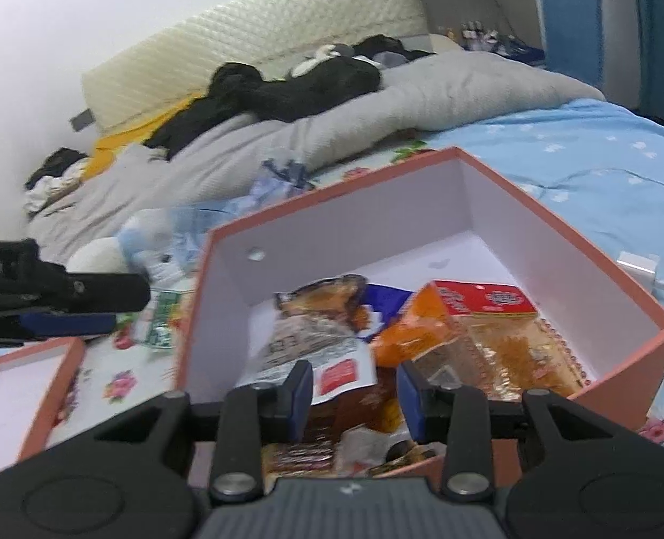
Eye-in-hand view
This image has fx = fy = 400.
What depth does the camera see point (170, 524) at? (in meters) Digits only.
0.044
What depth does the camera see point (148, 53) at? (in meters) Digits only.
1.662
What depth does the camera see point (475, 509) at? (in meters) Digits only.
0.048
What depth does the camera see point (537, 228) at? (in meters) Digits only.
0.303
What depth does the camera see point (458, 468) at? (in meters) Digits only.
0.060
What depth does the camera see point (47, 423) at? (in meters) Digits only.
0.417
